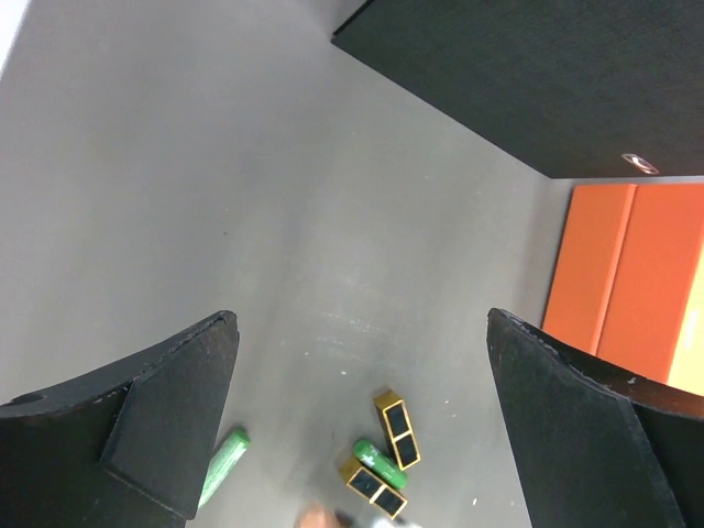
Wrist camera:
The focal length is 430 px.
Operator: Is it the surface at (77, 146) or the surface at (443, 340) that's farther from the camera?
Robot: surface at (443, 340)
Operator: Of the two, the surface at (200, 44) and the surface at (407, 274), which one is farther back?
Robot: surface at (407, 274)
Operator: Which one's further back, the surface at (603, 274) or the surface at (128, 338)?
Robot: surface at (603, 274)
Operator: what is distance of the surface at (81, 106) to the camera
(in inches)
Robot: 11.7
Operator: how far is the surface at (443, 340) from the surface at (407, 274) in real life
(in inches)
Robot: 3.4
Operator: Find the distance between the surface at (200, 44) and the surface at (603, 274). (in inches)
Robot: 16.6
